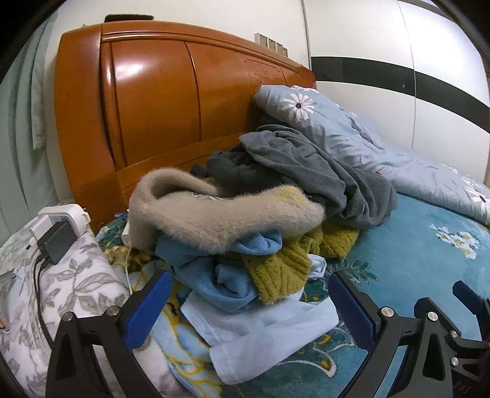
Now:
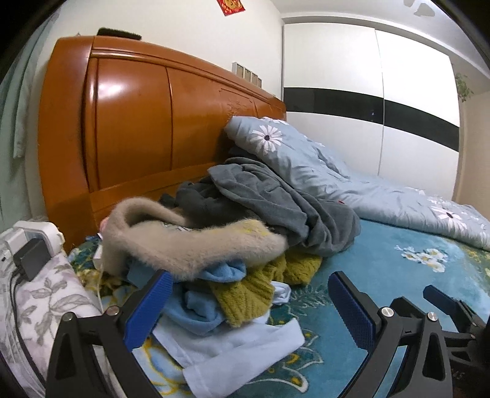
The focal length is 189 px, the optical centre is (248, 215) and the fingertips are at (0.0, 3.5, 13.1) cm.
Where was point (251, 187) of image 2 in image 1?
[286, 153]
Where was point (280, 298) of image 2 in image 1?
[316, 273]
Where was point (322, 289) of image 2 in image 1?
[358, 265]
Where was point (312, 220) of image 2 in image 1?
[350, 189]
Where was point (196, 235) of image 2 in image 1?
[229, 204]
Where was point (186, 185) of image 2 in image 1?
[217, 154]
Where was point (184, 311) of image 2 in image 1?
[214, 286]
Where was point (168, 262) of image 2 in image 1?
[197, 234]
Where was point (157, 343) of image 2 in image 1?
[185, 320]
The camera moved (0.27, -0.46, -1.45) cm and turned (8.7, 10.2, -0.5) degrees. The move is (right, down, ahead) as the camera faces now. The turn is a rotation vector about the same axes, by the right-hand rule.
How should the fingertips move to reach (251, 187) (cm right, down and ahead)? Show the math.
In image 1: (286, 153)
Lens distortion: small
Corrected for the turn = (286, 153) rotated by (-8.7, -10.2, 0.5) degrees = (251, 185)
Shift in y = 185 - 187 = -2 px, too small to triangulate
Estimated depth ≈ 25.2 cm
Right of the camera = (x - centre x) * depth / focal length = (251 - 248) * 25.2 / 189 = 0.4 cm
Down from the camera = (y - centre y) * depth / focal length = (187 - 215) * 25.2 / 189 = -3.7 cm
From the fingertips = (right, down, depth) - fingertips = (0.4, -3.7, 25.2) - (0.0, 3.5, 13.1) = (0.4, -7.2, 12.1) cm
Is that point where the fingertips would close? no
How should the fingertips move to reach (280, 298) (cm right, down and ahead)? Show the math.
In image 1: (316, 273)
Lens distortion: small
Corrected for the turn = (316, 273) rotated by (-8.7, -10.2, 0.5) degrees = (282, 303)
Shift in y = 303 - 298 = 5 px, too small to triangulate
Estimated depth ≈ 22.5 cm
Right of the camera ≈ 4.2 cm
Down from the camera ≈ 10.9 cm
From the fingertips = (right, down, depth) - fingertips = (4.2, 10.9, 22.5) - (0.0, 3.5, 13.1) = (4.2, 7.4, 9.4) cm
Is that point where the fingertips would close? no
